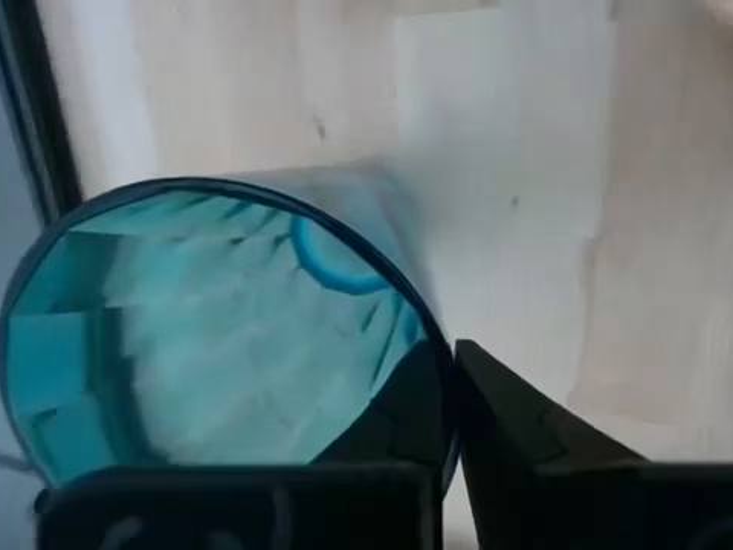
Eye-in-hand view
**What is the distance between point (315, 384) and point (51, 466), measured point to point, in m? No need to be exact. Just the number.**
0.07

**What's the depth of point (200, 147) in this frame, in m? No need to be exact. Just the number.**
0.27

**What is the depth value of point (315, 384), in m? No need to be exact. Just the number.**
0.15

